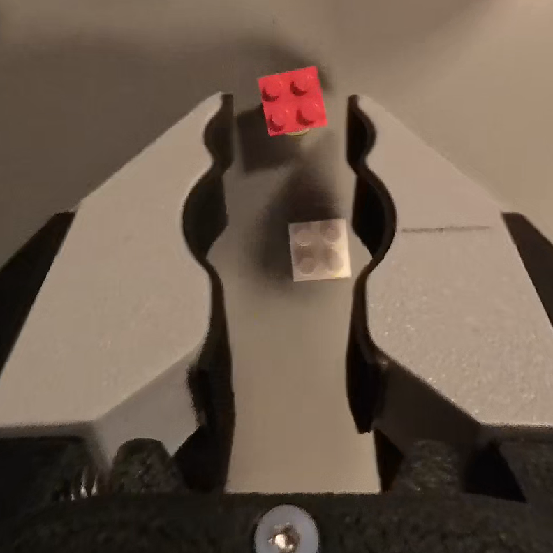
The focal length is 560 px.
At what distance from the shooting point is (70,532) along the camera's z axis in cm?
5.8

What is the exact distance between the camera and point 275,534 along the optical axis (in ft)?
0.19

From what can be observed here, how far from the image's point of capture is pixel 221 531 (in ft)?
0.19

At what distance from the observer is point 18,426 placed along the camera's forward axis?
7.0 centimetres

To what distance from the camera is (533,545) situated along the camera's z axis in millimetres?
56

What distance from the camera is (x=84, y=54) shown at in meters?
0.15

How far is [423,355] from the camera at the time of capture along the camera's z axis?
7.4 cm

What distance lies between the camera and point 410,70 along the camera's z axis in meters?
0.15
